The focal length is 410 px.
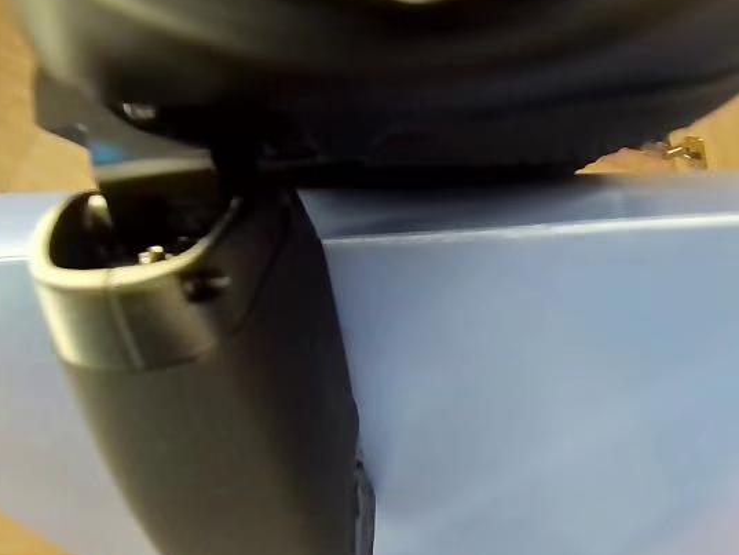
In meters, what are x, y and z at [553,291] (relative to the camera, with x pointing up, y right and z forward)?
(-0.003, 0.037, 0.081)

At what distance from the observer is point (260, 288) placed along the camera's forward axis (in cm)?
5.9

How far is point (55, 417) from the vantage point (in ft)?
0.35

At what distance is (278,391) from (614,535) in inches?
4.39

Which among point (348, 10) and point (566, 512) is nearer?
point (348, 10)

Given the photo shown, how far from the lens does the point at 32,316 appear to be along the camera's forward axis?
0.10m

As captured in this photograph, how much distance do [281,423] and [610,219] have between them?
6.8 cm

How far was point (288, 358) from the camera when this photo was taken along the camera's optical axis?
6.4cm

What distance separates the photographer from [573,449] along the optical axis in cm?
9.8

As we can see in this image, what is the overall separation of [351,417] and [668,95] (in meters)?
0.07

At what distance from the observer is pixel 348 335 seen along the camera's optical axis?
8.8 cm

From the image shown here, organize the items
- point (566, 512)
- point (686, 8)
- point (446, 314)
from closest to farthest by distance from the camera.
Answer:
point (686, 8), point (446, 314), point (566, 512)

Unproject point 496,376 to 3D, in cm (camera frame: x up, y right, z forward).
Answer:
(-2.2, 2.8, 9.0)

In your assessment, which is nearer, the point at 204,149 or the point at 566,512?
the point at 204,149

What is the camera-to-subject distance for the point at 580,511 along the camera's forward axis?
0.11 meters

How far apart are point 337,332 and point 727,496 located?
0.12 m

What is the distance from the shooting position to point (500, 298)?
0.08 meters

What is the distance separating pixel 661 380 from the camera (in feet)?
0.29

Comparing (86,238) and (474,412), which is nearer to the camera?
(86,238)

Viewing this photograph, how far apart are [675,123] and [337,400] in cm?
6.7

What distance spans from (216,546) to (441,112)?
0.254 ft

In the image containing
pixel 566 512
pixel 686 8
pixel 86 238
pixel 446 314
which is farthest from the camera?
pixel 566 512

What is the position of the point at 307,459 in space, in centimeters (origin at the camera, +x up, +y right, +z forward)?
(-3.0, -1.0, 6.9)
